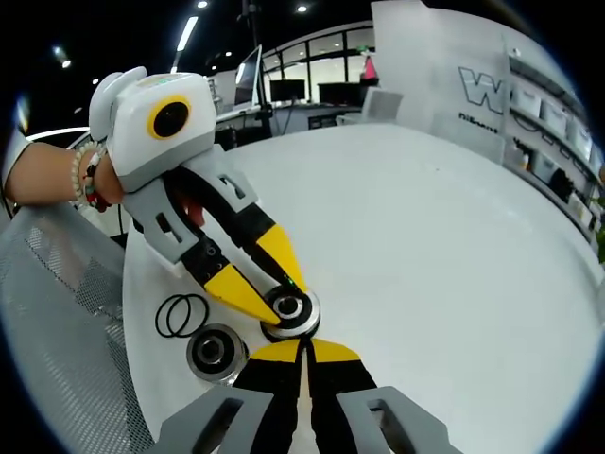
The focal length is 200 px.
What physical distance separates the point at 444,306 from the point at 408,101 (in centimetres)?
242.7

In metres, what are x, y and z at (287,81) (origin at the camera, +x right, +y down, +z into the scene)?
(-0.226, -2.132, 2.022)

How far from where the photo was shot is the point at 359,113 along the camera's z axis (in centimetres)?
182.1

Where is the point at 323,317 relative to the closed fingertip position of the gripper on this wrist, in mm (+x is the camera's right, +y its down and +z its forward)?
(10, -7, 13)

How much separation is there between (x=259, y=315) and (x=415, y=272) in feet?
0.457

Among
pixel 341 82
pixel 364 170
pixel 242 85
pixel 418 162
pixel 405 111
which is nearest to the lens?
pixel 364 170

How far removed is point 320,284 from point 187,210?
4.97 inches

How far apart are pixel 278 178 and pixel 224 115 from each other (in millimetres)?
413

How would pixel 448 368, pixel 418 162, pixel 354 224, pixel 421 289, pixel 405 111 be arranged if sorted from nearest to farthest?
pixel 448 368, pixel 421 289, pixel 354 224, pixel 418 162, pixel 405 111

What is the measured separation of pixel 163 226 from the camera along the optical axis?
0.340 ft

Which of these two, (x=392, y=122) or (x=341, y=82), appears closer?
(x=392, y=122)

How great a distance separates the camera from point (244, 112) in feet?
1.698

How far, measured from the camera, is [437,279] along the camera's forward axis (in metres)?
0.154

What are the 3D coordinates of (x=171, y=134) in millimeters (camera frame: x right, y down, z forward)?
(-74, -59, 80)

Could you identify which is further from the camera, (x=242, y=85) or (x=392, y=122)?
(x=392, y=122)

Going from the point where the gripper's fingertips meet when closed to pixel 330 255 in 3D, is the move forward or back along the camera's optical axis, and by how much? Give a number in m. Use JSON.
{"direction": "forward", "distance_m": 0.059}

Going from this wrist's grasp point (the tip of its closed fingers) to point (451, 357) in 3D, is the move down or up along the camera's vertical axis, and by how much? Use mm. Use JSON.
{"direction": "down", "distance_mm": 22}

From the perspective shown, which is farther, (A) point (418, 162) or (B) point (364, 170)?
(A) point (418, 162)

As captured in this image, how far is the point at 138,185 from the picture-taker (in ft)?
0.293

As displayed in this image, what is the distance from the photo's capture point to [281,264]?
12.4 cm

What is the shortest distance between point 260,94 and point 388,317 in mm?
825

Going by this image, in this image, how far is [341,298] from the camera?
0.492 ft

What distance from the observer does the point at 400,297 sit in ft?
0.476

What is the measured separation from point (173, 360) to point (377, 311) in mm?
163

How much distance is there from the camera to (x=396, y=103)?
1.278 m

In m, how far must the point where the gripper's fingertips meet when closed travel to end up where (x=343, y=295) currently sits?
0.042

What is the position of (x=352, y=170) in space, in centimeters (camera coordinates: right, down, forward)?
(8.6, -13.0, 34.0)
